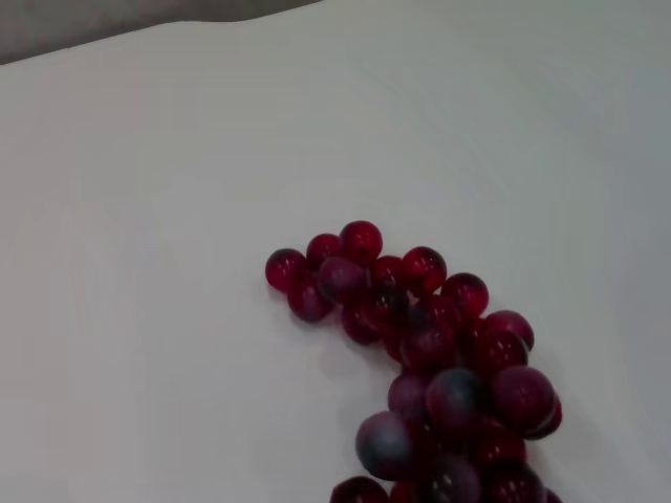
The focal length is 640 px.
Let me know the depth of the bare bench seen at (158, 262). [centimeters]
approximately 31.9cm
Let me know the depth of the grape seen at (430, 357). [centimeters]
approximately 22.9cm
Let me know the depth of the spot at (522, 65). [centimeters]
approximately 41.5cm
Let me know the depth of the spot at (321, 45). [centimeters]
approximately 45.3cm
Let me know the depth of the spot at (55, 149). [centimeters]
approximately 39.5cm
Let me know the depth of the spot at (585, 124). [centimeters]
approximately 36.6cm
